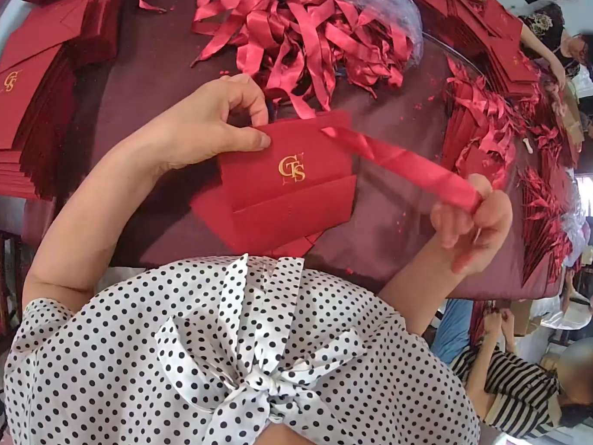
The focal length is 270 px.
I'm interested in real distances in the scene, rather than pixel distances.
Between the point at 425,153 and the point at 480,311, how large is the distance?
74.0cm

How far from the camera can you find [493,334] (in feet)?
2.043

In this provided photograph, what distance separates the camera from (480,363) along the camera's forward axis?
0.578 m

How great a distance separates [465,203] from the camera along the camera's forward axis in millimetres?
146

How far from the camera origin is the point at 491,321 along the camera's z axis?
2.187ft

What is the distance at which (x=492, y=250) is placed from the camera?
181mm

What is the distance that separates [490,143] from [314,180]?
0.334 metres

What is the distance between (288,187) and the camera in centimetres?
26.7

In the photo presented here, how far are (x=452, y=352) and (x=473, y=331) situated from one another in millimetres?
109

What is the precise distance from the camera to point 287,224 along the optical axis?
0.287m

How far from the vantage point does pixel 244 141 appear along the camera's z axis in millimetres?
198

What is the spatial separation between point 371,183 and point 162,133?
270 mm

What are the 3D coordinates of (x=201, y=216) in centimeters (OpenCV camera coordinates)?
(-10.0, -0.7, 26.7)

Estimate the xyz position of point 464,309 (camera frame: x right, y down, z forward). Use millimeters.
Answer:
(609, 307, 779)

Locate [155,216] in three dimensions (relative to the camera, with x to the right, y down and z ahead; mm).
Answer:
(-157, -8, 266)

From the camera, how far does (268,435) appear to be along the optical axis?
0.119 metres

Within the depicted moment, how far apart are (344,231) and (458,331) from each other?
778mm
